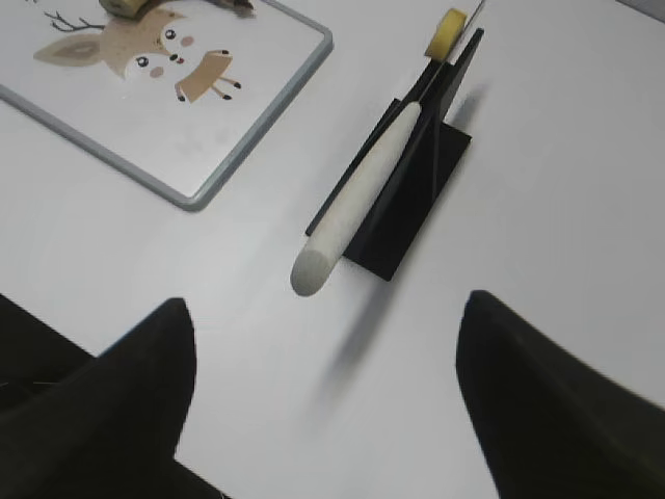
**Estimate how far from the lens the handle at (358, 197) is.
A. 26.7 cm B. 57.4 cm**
A.

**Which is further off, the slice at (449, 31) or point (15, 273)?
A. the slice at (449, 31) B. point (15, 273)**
B.

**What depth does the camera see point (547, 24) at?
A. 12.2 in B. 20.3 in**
B.

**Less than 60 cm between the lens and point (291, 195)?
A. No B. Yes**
B.

